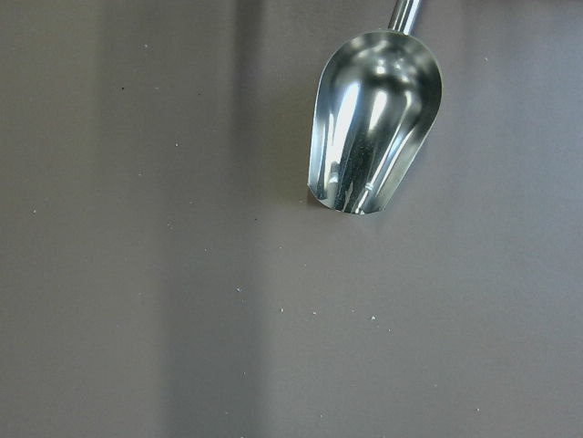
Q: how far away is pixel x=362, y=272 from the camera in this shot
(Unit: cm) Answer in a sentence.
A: From the viewpoint of this photo, pixel x=362, y=272 is 37.1cm away.
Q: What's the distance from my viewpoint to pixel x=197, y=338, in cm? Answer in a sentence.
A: Pixel x=197, y=338 appears at a camera distance of 37.7cm.
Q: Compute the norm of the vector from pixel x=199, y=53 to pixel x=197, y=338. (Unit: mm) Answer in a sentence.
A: The distance of pixel x=199, y=53 from pixel x=197, y=338 is about 254mm.
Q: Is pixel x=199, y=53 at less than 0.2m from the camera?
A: no
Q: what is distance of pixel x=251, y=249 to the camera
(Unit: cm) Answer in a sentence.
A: The estimated depth of pixel x=251, y=249 from the camera is 37.4cm.
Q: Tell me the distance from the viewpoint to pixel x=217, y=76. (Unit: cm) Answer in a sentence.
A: The camera sees pixel x=217, y=76 at a depth of 37.5cm.
